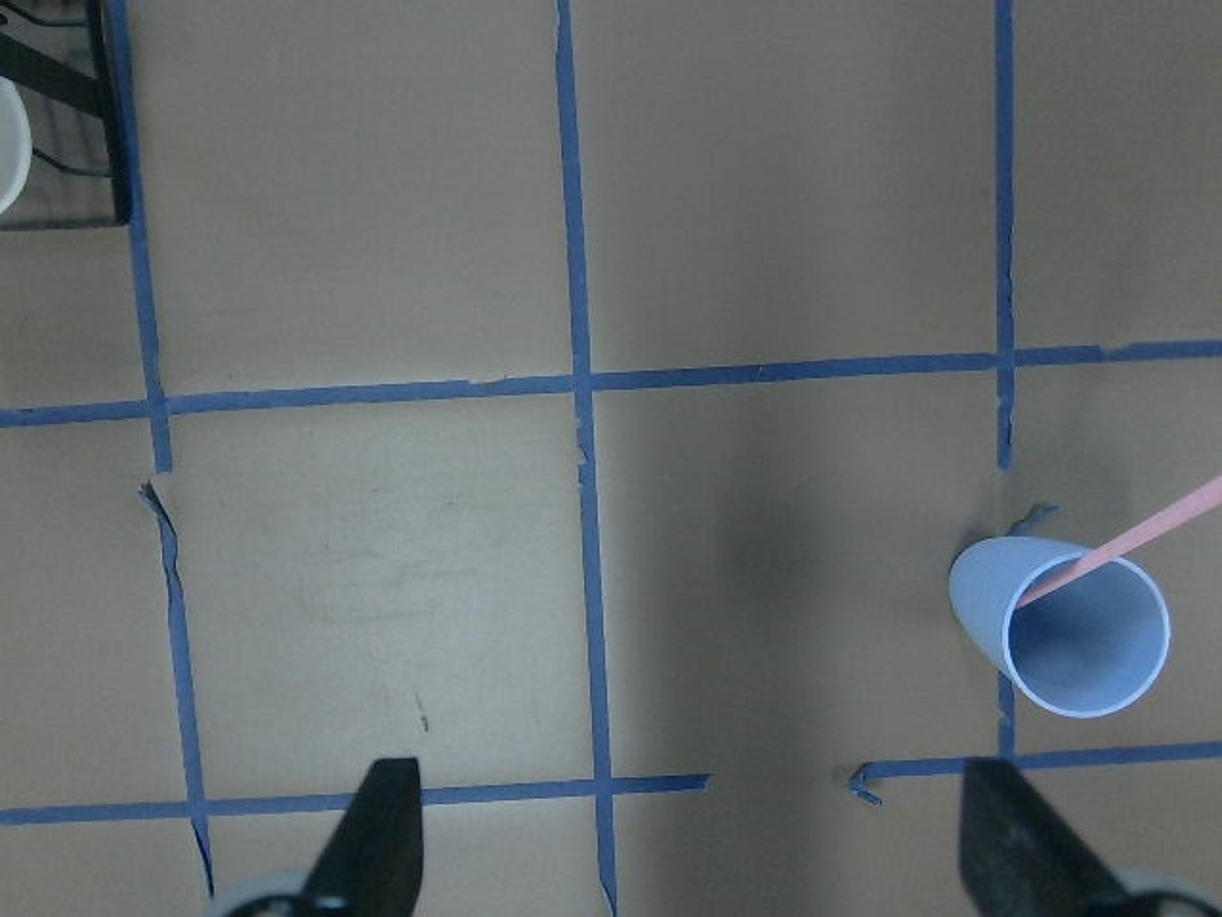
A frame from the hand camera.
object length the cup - 110 mm
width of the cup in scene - 78 mm
